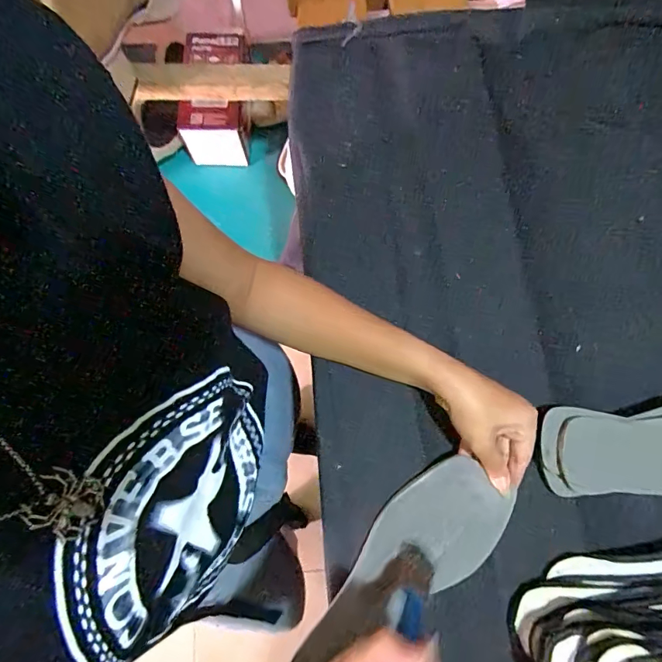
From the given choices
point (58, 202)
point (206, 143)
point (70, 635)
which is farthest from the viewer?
point (206, 143)

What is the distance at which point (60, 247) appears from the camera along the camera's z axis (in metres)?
0.252

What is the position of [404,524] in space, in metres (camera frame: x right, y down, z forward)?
(0.063, 0.168, 0.373)

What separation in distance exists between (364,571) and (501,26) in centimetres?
56.8

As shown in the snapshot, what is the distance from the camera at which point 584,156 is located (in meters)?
0.469

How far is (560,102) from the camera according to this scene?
0.476m

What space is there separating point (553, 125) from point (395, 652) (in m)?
0.518

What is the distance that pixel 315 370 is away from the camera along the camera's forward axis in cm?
40.3

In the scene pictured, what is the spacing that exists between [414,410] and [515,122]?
1.161 feet

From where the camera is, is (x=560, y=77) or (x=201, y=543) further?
(x=560, y=77)

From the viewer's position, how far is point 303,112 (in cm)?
55.6

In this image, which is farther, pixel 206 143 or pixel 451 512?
pixel 206 143

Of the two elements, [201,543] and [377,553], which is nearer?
[201,543]

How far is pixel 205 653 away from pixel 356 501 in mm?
937

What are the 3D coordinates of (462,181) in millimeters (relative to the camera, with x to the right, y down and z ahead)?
(163, -183, 540)

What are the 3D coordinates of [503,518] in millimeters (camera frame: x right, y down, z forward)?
(147, 160, 366)

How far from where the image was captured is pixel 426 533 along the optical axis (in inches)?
14.55

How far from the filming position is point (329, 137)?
0.573m

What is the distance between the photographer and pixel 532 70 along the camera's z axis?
475mm

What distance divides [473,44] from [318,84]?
0.182 m

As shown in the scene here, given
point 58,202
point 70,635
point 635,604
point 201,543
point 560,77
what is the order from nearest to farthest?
point 70,635, point 58,202, point 201,543, point 635,604, point 560,77

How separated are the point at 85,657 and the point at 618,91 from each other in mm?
617

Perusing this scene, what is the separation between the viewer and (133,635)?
0.229 meters
